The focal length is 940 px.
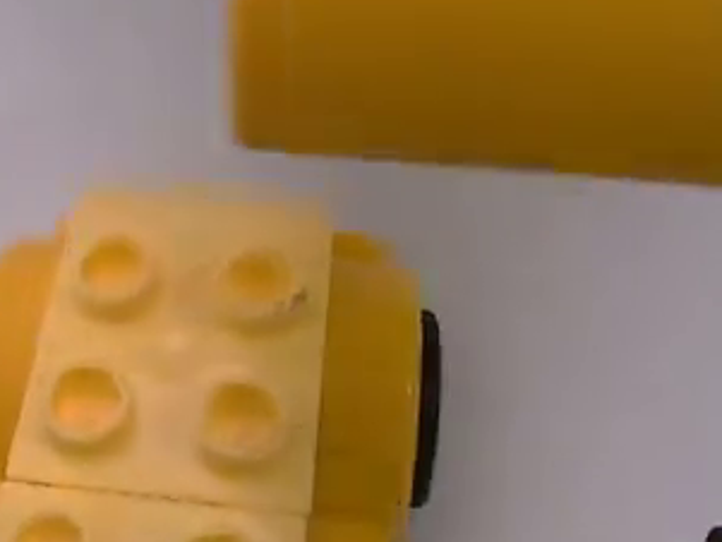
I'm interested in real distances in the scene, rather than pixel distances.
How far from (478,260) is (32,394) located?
0.277ft

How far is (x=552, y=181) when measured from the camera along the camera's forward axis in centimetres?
17.0

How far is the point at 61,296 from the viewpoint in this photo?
10.4cm

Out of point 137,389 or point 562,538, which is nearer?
point 137,389

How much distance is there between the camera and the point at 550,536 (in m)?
0.136

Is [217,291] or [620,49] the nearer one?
[620,49]

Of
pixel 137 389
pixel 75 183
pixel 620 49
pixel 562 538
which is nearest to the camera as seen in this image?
pixel 620 49

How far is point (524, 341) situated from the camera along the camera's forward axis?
152 mm

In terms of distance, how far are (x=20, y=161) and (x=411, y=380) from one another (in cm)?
9.1

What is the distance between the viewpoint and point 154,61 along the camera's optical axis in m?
0.179

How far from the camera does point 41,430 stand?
0.095 m

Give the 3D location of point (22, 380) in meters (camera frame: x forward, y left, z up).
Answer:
(0.106, 0.040, -0.013)

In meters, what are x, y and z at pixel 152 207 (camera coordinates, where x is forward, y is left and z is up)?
(0.113, 0.026, 0.008)

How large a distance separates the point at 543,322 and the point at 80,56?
0.331 ft

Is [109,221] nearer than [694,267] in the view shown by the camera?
Yes

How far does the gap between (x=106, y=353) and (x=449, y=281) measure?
0.072 meters

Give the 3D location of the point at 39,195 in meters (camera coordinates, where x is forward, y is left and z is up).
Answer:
(0.160, 0.057, 0.013)

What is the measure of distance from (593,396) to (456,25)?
115 mm

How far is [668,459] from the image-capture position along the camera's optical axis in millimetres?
144

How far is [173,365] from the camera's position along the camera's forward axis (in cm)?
10.0

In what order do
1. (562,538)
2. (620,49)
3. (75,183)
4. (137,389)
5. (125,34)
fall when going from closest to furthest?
(620,49) < (137,389) < (562,538) < (75,183) < (125,34)

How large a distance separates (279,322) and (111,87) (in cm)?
9.1

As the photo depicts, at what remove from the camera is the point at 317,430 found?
0.353 ft
